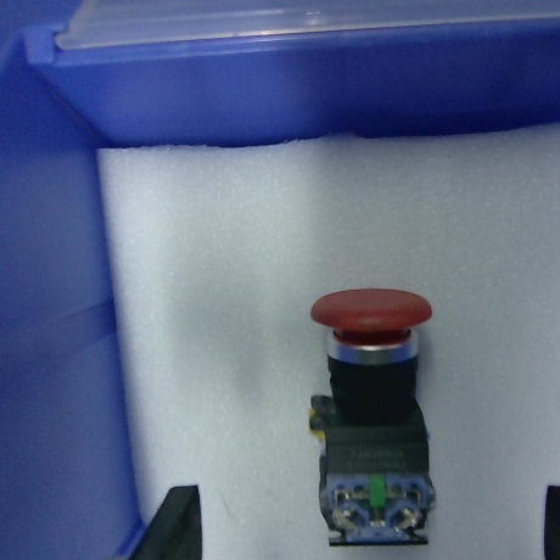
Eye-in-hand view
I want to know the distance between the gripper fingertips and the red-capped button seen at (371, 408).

0.028 metres in a straight line.

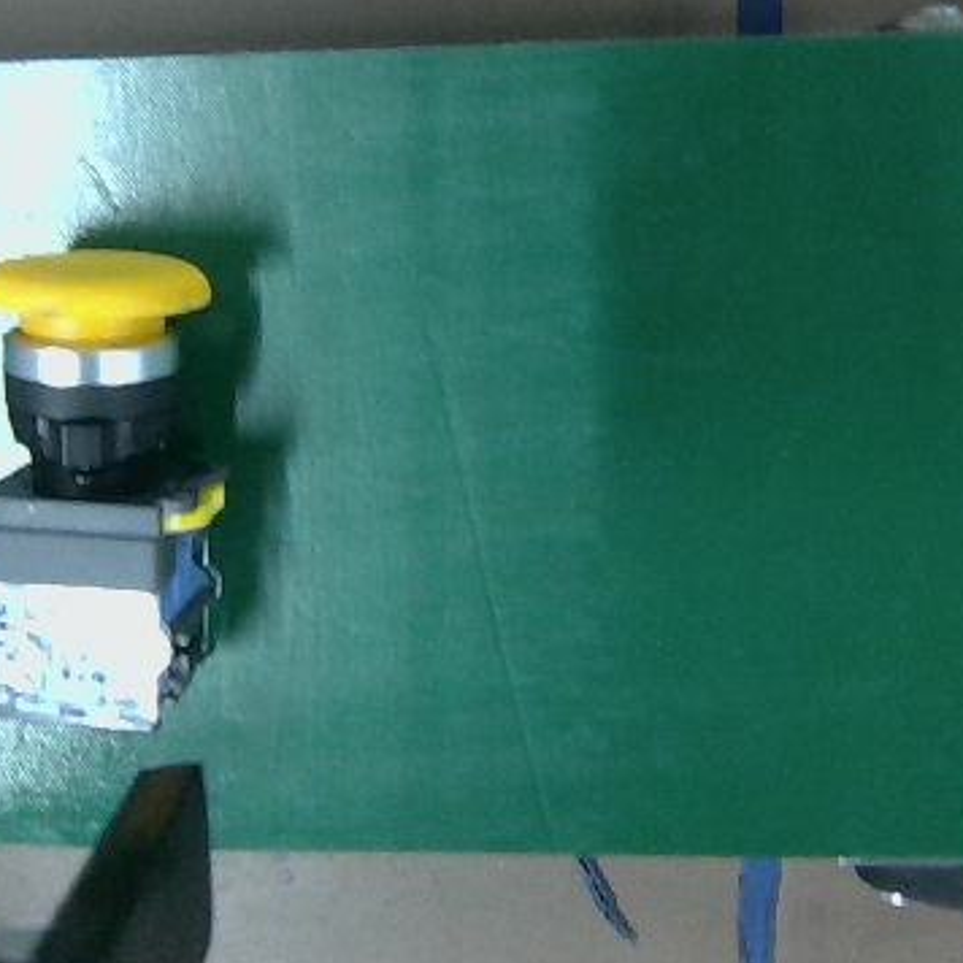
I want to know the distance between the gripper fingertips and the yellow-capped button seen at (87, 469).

0.103 metres in a straight line.

